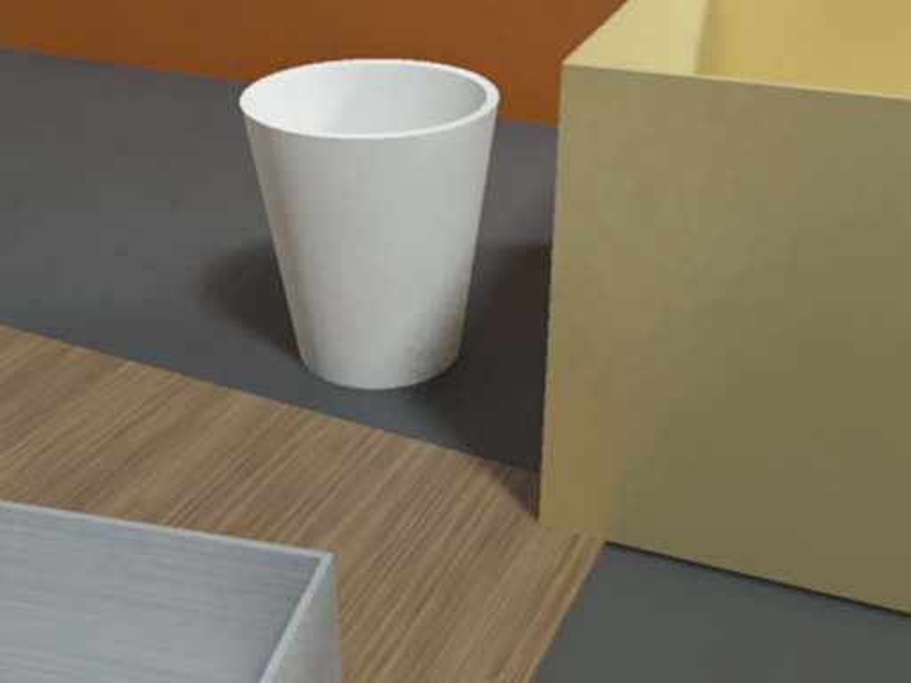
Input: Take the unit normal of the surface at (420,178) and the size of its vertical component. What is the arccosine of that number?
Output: 82 degrees
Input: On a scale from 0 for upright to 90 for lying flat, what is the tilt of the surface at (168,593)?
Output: 0 degrees
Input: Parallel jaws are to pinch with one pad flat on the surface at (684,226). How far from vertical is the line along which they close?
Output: 90 degrees
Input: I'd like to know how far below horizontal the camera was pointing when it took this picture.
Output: 30 degrees
